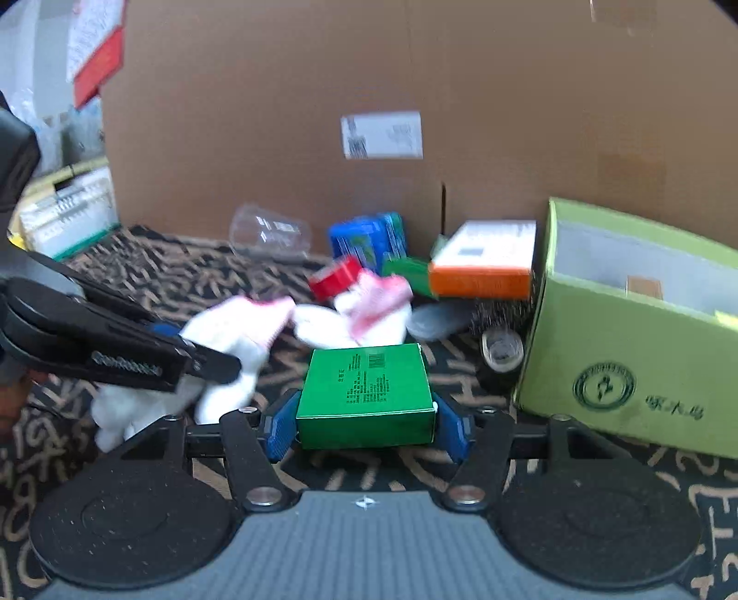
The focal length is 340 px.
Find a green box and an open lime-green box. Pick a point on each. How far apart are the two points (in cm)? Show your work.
Green box: pixel (367, 392), depth ≈ 13.5 cm
Open lime-green box: pixel (632, 332), depth ≈ 11.9 cm
Offset across the image ≈ 11.8 cm
Depth offset = 13.5 - 11.9 = 1.6 cm
Straight-line distance = √(offset across the image² + depth offset²) = √(11.8² + 1.6²) = 11.9 cm
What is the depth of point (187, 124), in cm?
35.4
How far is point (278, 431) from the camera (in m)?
0.102
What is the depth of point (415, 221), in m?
0.311
